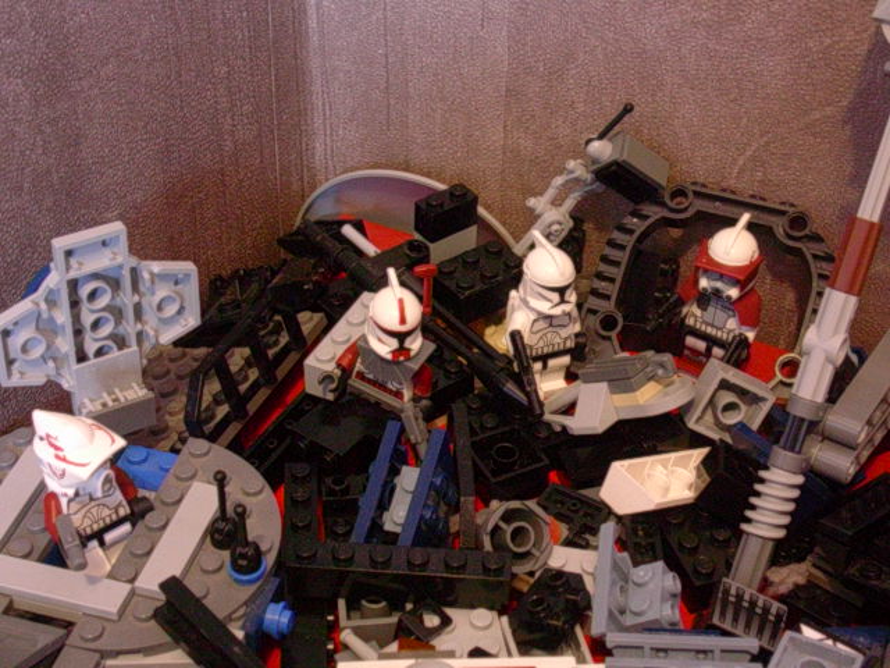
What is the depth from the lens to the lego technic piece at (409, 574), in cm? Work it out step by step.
Edge pixels: (280, 568), (511, 577)
True span parallel to the image plane ≈ 5.0 cm
Span in pixels = √((511 − 280)² + (577 − 568)²) = 231 px
Focal length ≈ 1540 px
Distance from the camera = focal length × true span ÷ span in pixels = 1540 × 5.0 ÷ 231 = 33.3 cm
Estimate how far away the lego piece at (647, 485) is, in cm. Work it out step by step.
Edge pixels: (598, 492), (708, 474)
True span parallel to the image plane ≈ 2.5 cm
Span in pixels = √((708 − 598)² + (492 − 474)²) = 111 px
Distance from the camera = focal length × true span ÷ span in pixels = 1540 × 2.5 ÷ 111 = 34.7 cm
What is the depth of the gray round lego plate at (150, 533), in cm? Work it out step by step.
Edge pixels: (228, 450), (102, 656)
True span parallel to the image plane ≈ 5.1 cm
Span in pixels = √((228 − 102)² + (656 − 450)²) = 241 px
Distance from the camera = focal length × true span ÷ span in pixels = 1540 × 5.1 ÷ 241 = 32.6 cm
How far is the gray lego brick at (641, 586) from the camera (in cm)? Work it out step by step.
Edge pixels: (605, 522), (605, 637)
True span parallel to the image plane ≈ 2.6 cm
Span in pixels = 637 − 522 = 115 px
Distance from the camera = focal length × true span ÷ span in pixels = 1540 × 2.6 ÷ 115 = 34.8 cm
